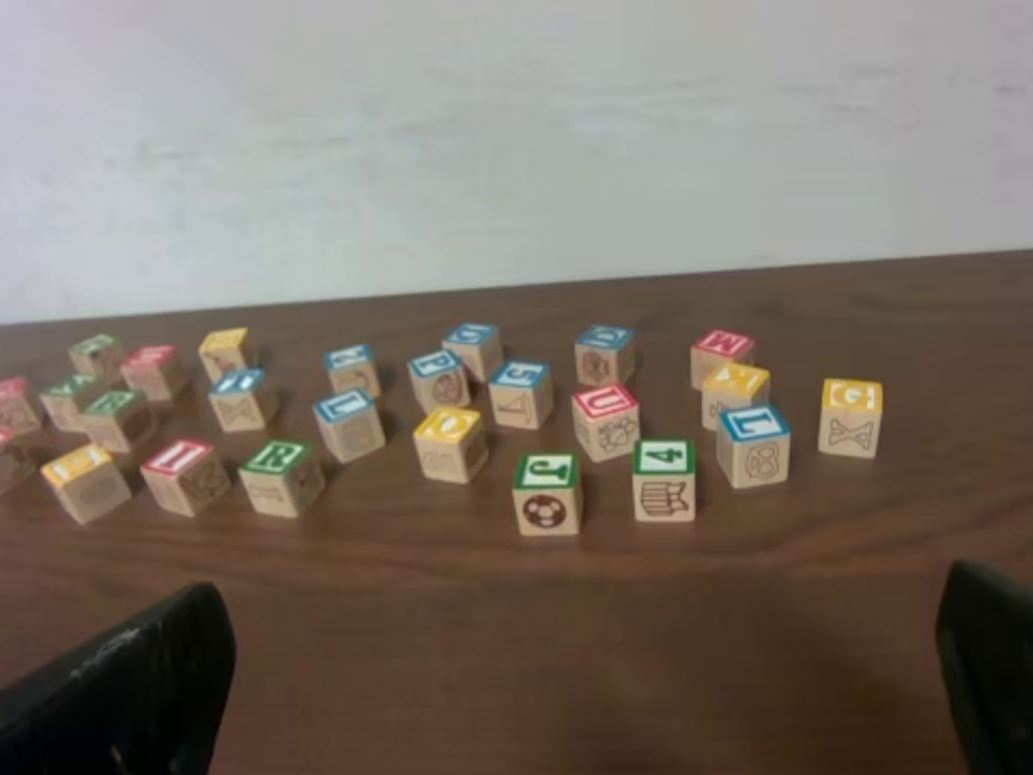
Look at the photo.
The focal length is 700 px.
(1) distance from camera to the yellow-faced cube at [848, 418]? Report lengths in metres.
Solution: 0.370 metres.
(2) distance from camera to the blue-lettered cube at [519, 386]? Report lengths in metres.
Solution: 0.420 metres.
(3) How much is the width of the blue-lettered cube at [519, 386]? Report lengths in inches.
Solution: 1.5 inches.
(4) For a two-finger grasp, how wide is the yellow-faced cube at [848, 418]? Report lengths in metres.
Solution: 0.030 metres.
